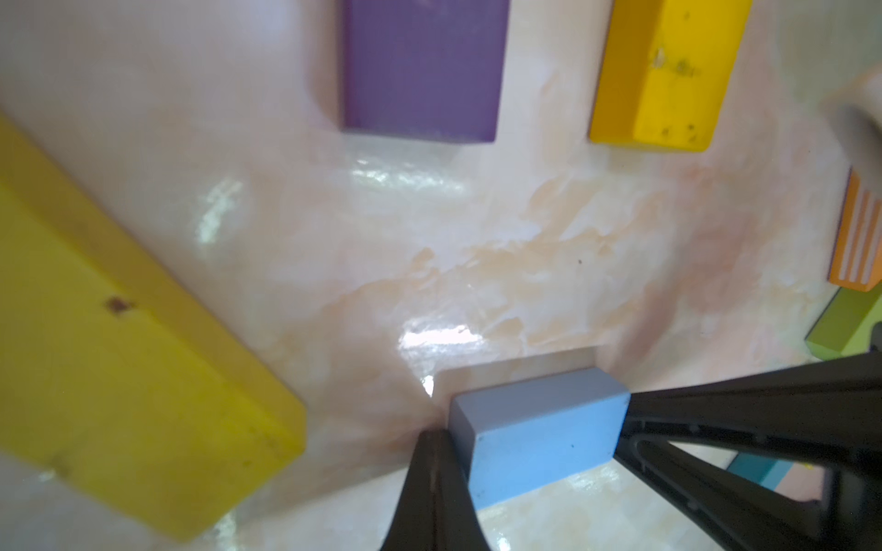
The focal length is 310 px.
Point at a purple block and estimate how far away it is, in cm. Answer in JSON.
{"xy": [424, 50], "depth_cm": 5.1}
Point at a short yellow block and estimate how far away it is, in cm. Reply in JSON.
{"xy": [672, 42], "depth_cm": 6.9}
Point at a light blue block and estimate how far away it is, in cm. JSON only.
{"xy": [534, 431], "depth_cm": 8.6}
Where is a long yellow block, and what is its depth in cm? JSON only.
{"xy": [142, 406], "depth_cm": 5.2}
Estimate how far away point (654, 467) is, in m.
0.10
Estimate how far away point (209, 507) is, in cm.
6.3
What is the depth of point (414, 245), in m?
0.07
